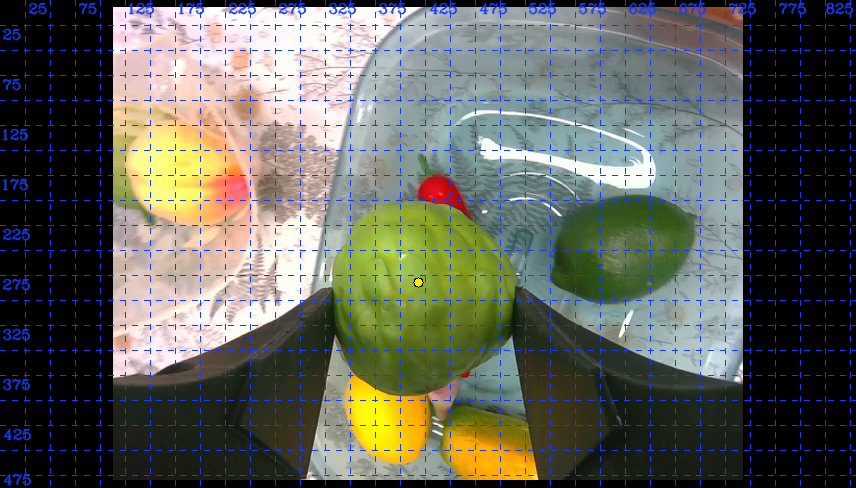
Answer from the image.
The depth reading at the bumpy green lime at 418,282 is 121 millimetres.
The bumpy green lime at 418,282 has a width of 63 millimetres.
